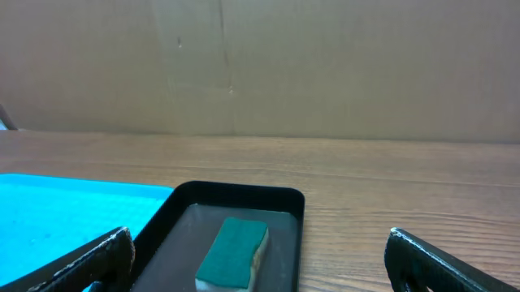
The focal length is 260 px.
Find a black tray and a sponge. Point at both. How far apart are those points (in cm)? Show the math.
Black tray: at (174, 240), depth: about 34.5 cm
Sponge: at (228, 270), depth: about 26.4 cm
Gap across the image: about 8.0 cm
Depth gap = 34.5 - 26.4 = 8.1 cm
Distance = sqrt(gap across the image^2 + depth gap^2) = sqrt(8.0^2 + 8.1^2) = 11.4 cm
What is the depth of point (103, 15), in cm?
58.4
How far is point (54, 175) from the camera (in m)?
0.521
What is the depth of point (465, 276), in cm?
6.1
